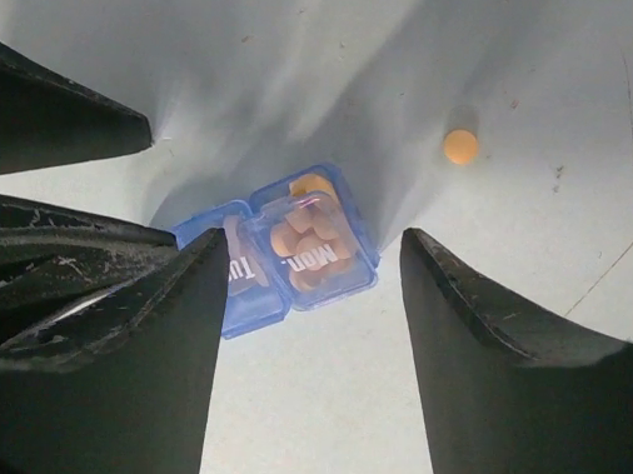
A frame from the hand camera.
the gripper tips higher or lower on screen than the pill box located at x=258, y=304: Higher.
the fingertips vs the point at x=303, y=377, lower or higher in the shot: Higher.
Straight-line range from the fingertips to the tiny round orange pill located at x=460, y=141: 5.5 centimetres.
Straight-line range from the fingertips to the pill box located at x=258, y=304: 3.1 centimetres.
